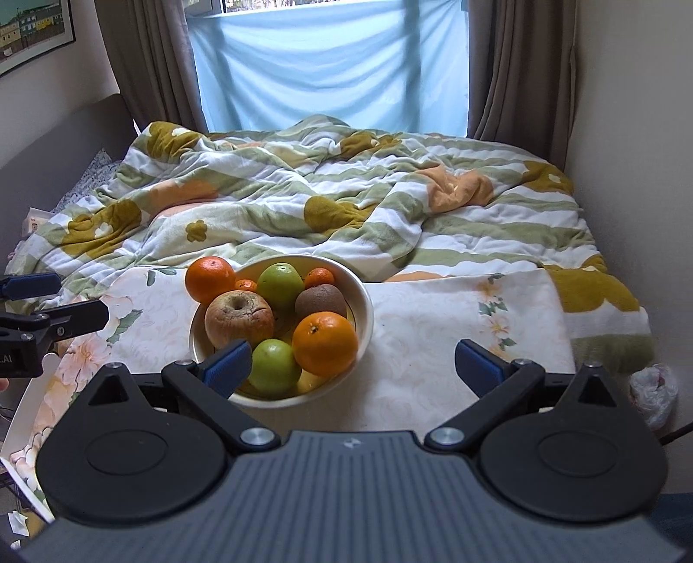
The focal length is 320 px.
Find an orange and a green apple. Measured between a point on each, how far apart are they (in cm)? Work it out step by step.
Orange: pixel (325, 341), depth ≈ 25.3 cm
Green apple: pixel (275, 372), depth ≈ 25.9 cm
Gap across the image ≈ 5.3 cm
Depth gap = 25.9 - 25.3 = 0.6 cm
Distance = sqrt(gap across the image^2 + depth gap^2) = sqrt(5.3^2 + 0.6^2) = 5.3 cm
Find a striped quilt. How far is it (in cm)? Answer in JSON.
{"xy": [400, 206], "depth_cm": 72.4}
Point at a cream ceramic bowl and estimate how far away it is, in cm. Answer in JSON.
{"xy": [311, 386], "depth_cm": 27.4}
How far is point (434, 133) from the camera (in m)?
1.147
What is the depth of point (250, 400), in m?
0.251
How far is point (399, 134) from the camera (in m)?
1.105
